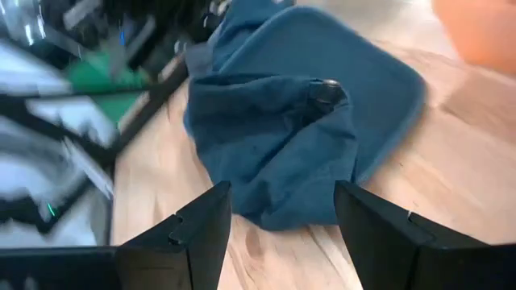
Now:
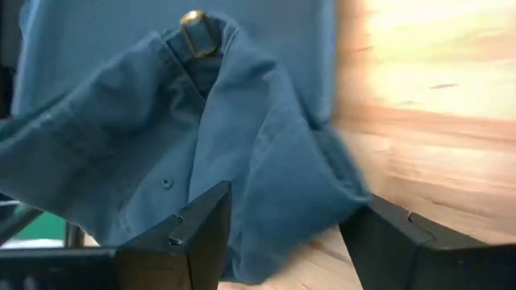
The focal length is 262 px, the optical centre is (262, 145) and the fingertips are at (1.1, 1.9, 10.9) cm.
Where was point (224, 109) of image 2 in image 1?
[314, 139]
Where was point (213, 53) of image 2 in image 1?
[327, 104]
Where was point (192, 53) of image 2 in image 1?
[316, 97]
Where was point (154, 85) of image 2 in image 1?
[287, 100]
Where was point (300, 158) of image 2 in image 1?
[334, 195]
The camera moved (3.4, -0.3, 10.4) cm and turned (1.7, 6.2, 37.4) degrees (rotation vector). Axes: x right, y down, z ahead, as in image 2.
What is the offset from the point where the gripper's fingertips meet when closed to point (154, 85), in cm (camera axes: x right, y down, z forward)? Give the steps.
In image 1: (287, 100)
Lens distortion: small
Corrected for the turn = (287, 100) rotated by (-1.7, -6.2, -37.4) degrees = (231, 110)
Disparity in x = 231 - 154 = 77 px
Pixels from centre = 231 - 262 = -31 px
Depth = (focal length * move right - pixels from centre * move ahead) / disparity = (262 * 3.4 - (-31) * 10.4) / 77 = (890.8 - (-322.4)) / 77 = 1213.2 / 77 = 15.8 cm
Right of the camera = (x - centre x) * depth / focal length = (154 - 262) * 15.8 / 262 = -6.5 cm
Down from the camera = (y - centre y) * depth / focal length = (85 - 145) * 15.8 / 262 = -3.6 cm
From the fingertips = (right, down, depth) - fingertips = (-6.5, -3.6, 15.8) - (1.1, 1.9, 10.9) = (-7.6, -5.5, 4.9) cm
Is that point where the fingertips would close? no
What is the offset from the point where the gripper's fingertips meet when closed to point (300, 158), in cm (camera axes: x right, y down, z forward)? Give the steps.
In image 1: (334, 195)
Lens distortion: small
Corrected for the turn = (334, 195) rotated by (-1.7, -6.2, -37.4) degrees = (324, 157)
Disparity in x = 324 - 300 = 24 px
Pixels from centre = 324 - 262 = 62 px
Depth = (focal length * move right - pixels from centre * move ahead) / disparity = (262 * 3.4 - 62 * 10.4) / 24 = (890.8 - 644.8) / 24 = 246 / 24 = 10.2 cm
Right of the camera = (x - centre x) * depth / focal length = (300 - 262) * 10.2 / 262 = 1.5 cm
Down from the camera = (y - centre y) * depth / focal length = (158 - 145) * 10.2 / 262 = 0.5 cm
From the fingertips = (right, down, depth) - fingertips = (1.5, 0.5, 10.2) - (1.1, 1.9, 10.9) = (0.4, -1.4, -0.7) cm
Is that point where the fingertips would close? maybe
